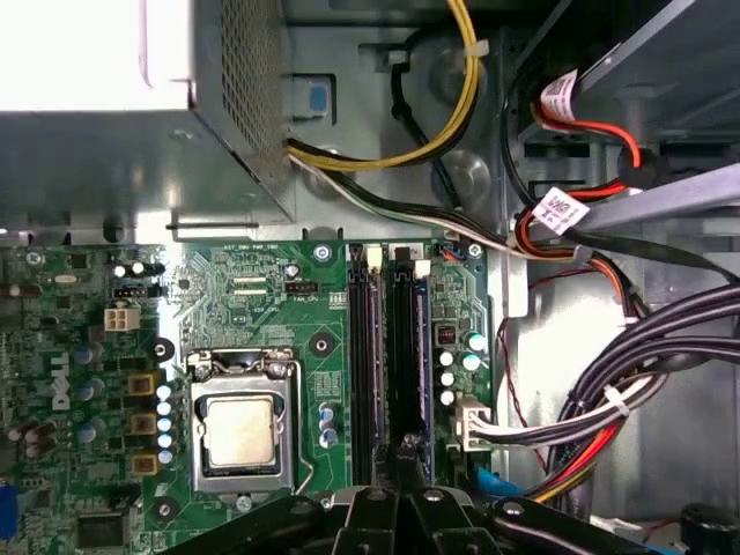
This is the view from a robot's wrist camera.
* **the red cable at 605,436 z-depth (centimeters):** 17.1
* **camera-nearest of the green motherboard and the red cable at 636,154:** red cable
